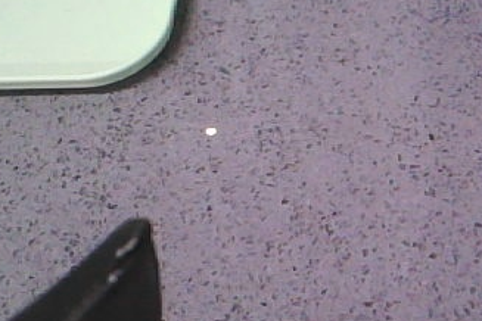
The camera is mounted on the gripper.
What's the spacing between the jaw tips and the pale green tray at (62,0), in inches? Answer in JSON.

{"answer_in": 11.4}

